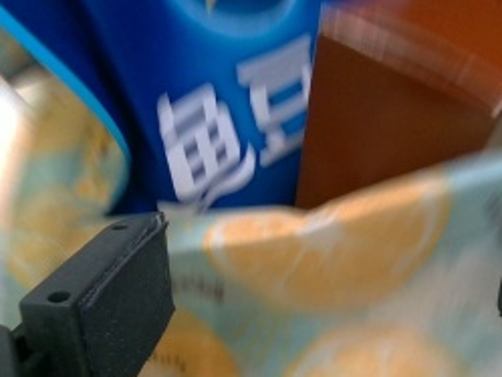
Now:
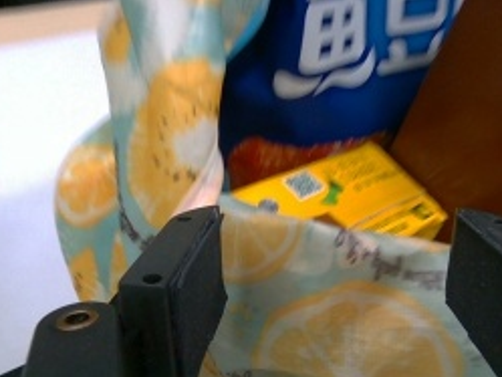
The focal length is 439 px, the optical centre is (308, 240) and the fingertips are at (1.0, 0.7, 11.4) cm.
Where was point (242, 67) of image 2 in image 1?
[126, 204]
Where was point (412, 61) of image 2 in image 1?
[292, 141]
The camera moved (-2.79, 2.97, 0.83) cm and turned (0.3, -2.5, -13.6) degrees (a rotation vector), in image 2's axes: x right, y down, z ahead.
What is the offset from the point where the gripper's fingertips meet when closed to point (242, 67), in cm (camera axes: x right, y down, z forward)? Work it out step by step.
In image 1: (126, 204)
Lens distortion: small
Corrected for the turn = (126, 204) rotated by (-0.3, 2.5, 13.6) degrees = (161, 168)
Parallax in y = 168 - 67 = 101 px
Pixels from centre = 168 - 240 = -72 px
Depth = (focal length * move down - pixels from centre * move ahead) / parallax = (439 * 2.97 - (-72) * 0.83) / 101 = (1303.83 - (-59.76)) / 101 = 1363.59 / 101 = 13.5 cm
Right of the camera = (x - centre x) * depth / focal length = (242 - 308) * 13.5 / 439 = -2.0 cm
Down from the camera = (y - centre y) * depth / focal length = (67 - 240) * 13.5 / 439 = -5.3 cm
From the fingertips = (right, down, depth) - fingertips = (-2.0, -5.3, 13.5) - (1.0, 0.7, 11.4) = (-3.0, -6.0, 2.1) cm
Would the fingertips close on that exact spot? no
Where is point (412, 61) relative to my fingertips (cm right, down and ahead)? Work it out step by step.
In image 1: (292, 141)
Lens distortion: small
Corrected for the turn = (292, 141) rotated by (-0.3, 2.5, 13.6) degrees = (334, 145)
Parallax in y = 145 - 61 = 84 px
Pixels from centre = 145 - 240 = -95 px
Depth = (focal length * move down - pixels from centre * move ahead) / parallax = (439 * 2.97 - (-95) * 0.83) / 84 = (1303.83 - (-78.85)) / 84 = 1382.68 / 84 = 16.5 cm
Right of the camera = (x - centre x) * depth / focal length = (412 - 308) * 16.5 / 439 = 3.9 cm
Down from the camera = (y - centre y) * depth / focal length = (61 - 240) * 16.5 / 439 = -6.7 cm
From the fingertips = (right, down, depth) - fingertips = (3.9, -6.7, 16.5) - (1.0, 0.7, 11.4) = (2.9, -7.4, 5.1) cm
Would the fingertips close on that exact spot? no
